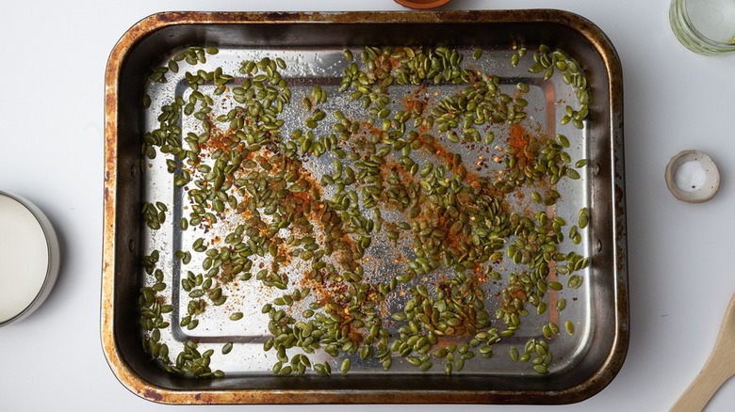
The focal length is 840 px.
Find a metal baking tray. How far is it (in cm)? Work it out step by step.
Pixel: (383, 258)
Endpoints: (105, 216), (621, 205)
Span in the image = sqrt((621 - 105)**2 + (216 - 205)**2) = 516 px
Actual span ~ 39.5 cm
Distance from the camera = focal length * actual span / span in the image = 840 * 39.5 / 516 = 64.3 cm
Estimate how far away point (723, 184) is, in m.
0.647
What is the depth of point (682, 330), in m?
0.646
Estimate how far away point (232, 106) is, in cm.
65.3
